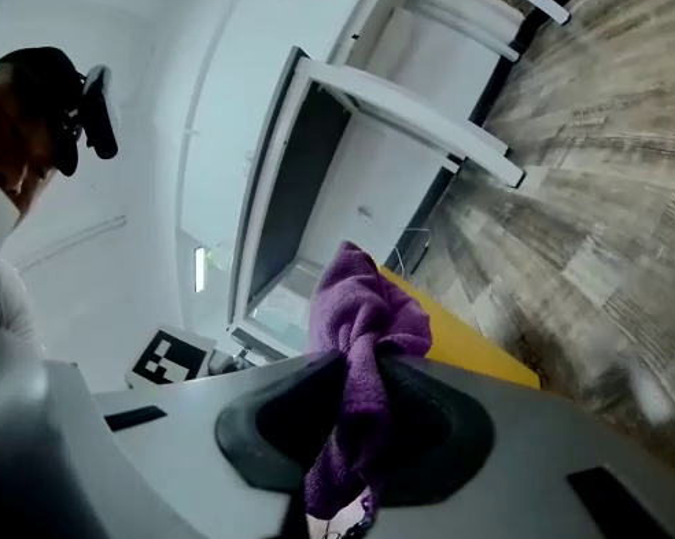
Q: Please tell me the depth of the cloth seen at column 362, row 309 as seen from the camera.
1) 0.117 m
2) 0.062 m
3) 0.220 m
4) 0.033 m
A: 1
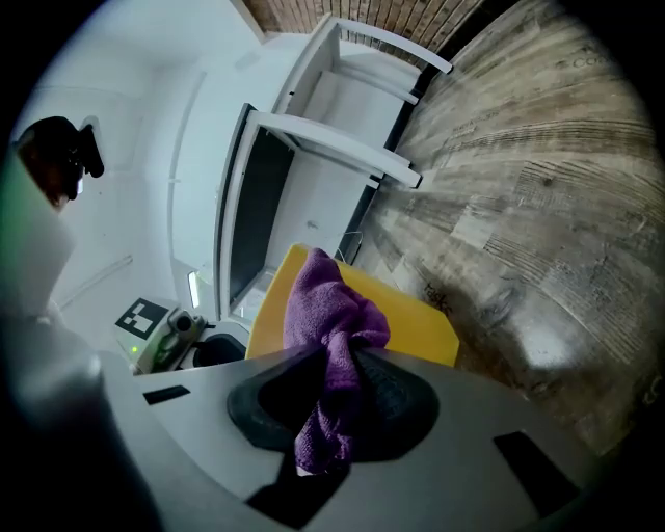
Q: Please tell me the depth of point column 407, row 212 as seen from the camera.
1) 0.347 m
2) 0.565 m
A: 2
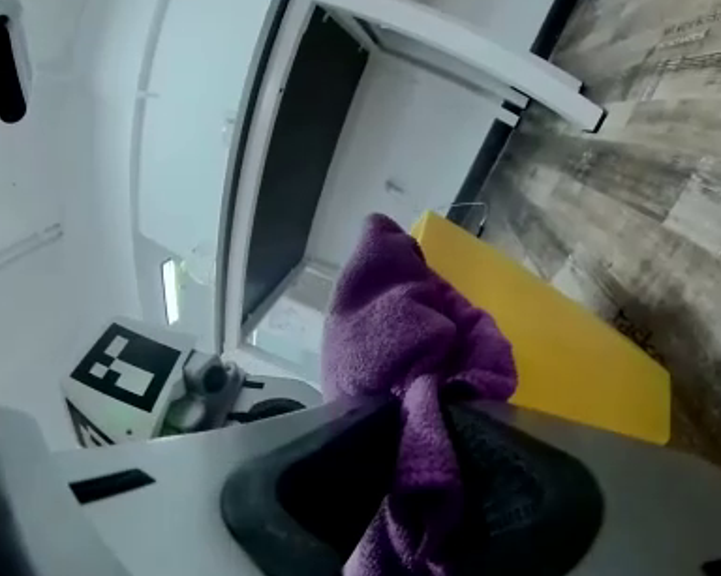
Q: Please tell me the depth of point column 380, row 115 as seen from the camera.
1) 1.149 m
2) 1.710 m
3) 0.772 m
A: 1
